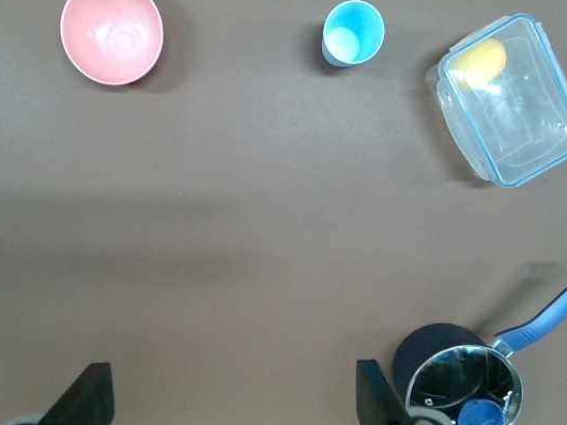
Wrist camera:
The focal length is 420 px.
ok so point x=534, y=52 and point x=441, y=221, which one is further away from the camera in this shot Point x=441, y=221
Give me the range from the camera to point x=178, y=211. 621 millimeters
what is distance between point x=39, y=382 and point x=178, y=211 376 millimeters
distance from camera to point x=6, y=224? 609 millimeters
